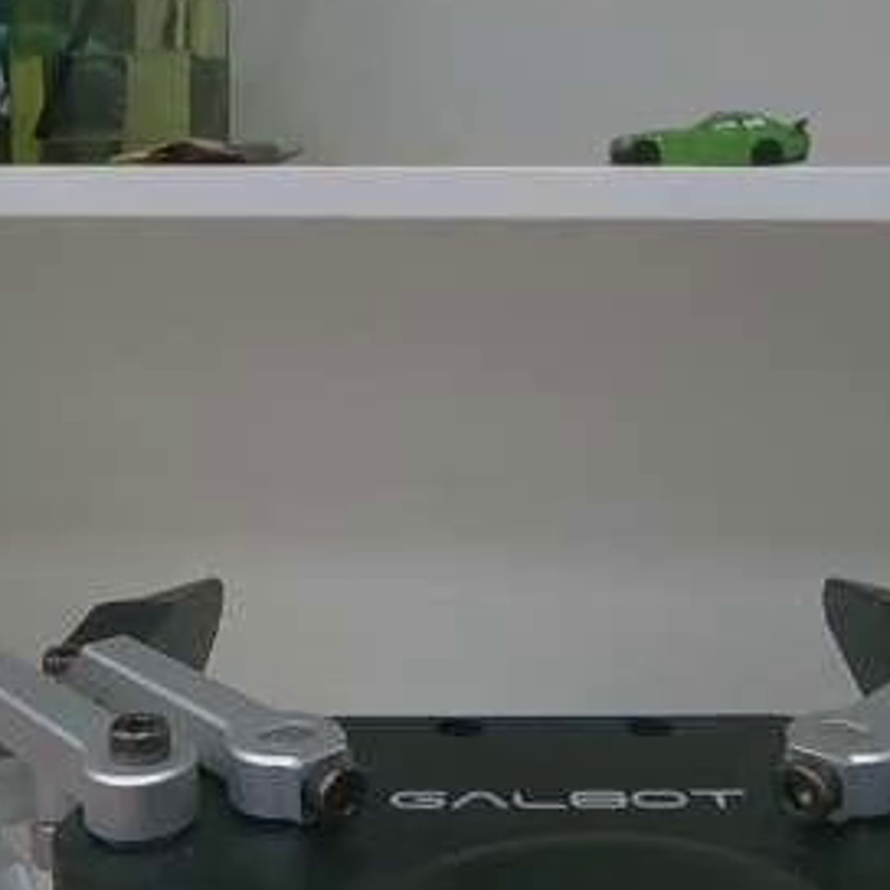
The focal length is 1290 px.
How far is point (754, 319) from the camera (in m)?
0.678
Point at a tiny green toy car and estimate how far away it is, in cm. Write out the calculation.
Location: (734, 135)
Edges: (616, 139), (809, 139)
Span in pixels = 809 − 616 = 193 px
Actual span ≈ 7.9 cm
Depth = focal length × actual span / span in pixels = 1290 × 7.9 / 193 = 52.8 cm
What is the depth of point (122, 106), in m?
0.576
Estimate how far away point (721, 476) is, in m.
0.687
